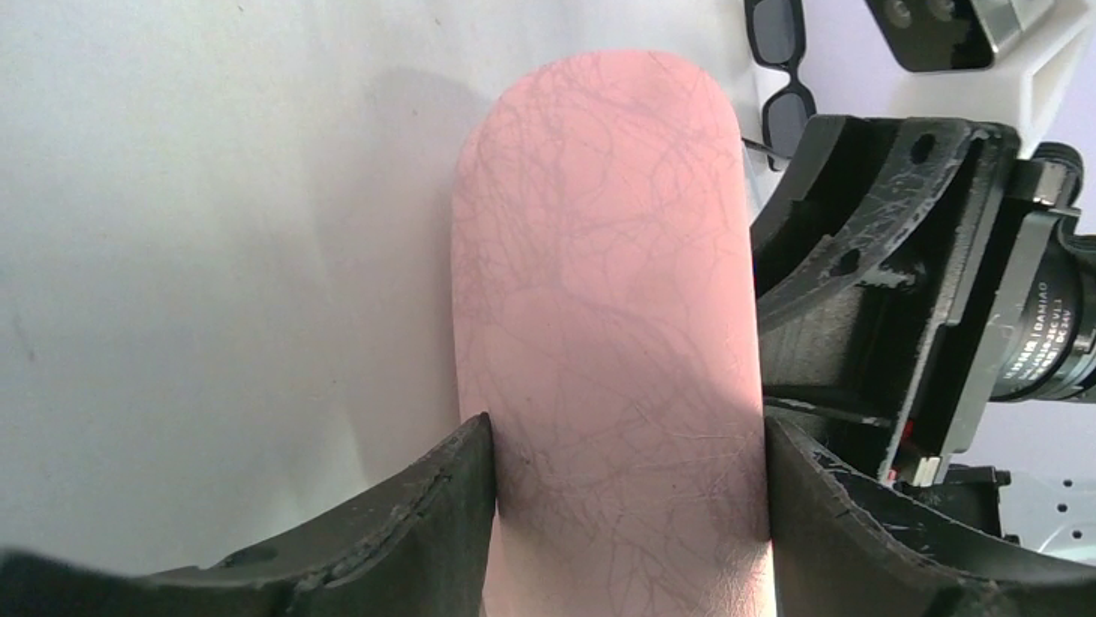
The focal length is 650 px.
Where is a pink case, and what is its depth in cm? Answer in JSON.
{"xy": [607, 361], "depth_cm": 12.8}
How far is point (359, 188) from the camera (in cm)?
15.4
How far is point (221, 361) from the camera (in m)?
0.12
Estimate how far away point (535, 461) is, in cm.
13.2
